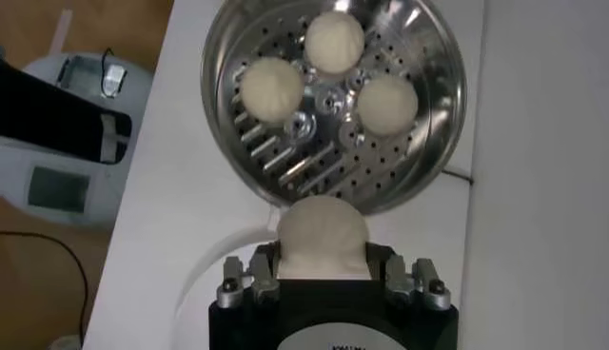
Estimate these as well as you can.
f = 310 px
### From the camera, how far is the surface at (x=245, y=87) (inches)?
14.4 inches.

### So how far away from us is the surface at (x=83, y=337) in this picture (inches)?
46.2 inches.

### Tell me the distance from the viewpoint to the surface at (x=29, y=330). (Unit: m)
1.128 metres.

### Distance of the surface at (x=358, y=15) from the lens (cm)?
41.9 centimetres.

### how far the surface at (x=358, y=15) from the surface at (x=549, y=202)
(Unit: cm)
36.0 centimetres.

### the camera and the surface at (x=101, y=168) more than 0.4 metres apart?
Yes.

